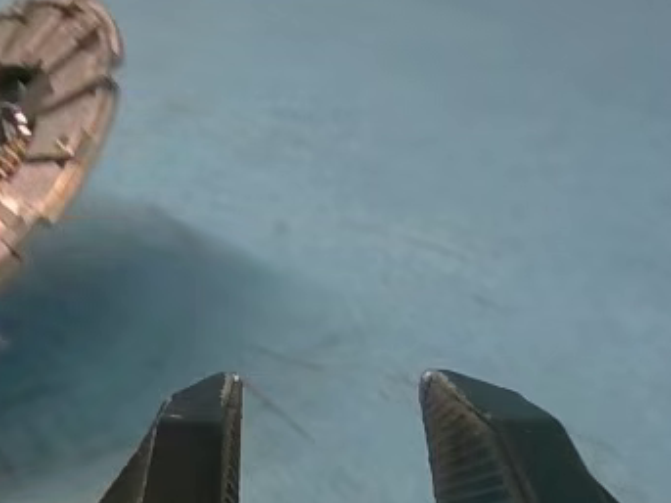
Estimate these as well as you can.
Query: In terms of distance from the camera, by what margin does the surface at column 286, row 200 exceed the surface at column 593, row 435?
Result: 0.063 m.
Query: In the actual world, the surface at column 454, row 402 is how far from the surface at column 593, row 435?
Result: 0.081 m.
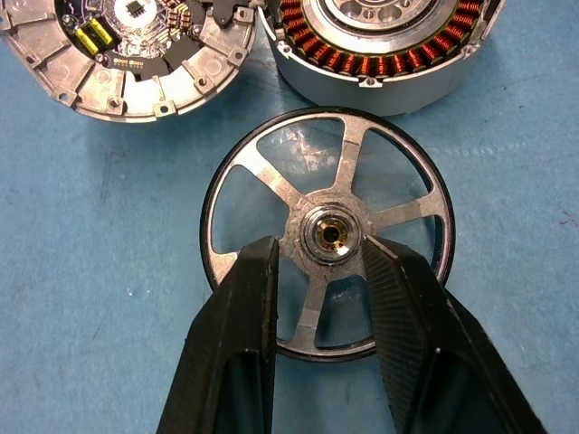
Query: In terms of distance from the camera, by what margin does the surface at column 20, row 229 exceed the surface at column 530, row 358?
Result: 0.045 m.
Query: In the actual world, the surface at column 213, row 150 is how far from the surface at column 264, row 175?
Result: 0.039 m.
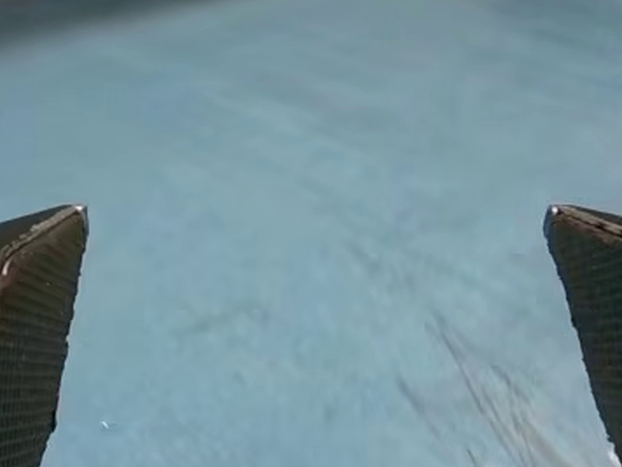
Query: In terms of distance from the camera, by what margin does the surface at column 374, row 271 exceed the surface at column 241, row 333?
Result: 0.044 m.
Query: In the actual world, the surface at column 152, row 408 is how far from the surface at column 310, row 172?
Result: 0.192 m.
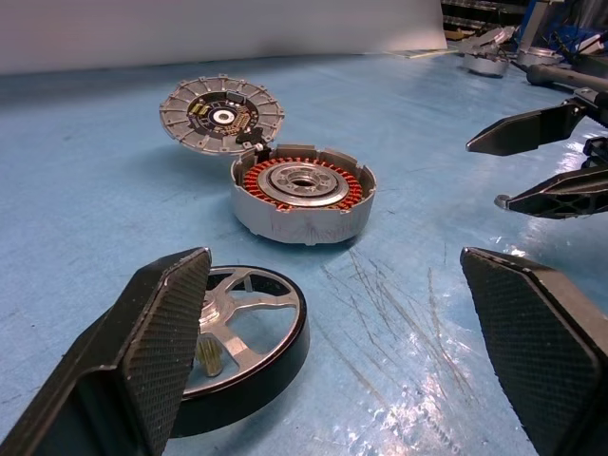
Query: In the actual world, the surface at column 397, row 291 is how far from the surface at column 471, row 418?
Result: 0.074 m.
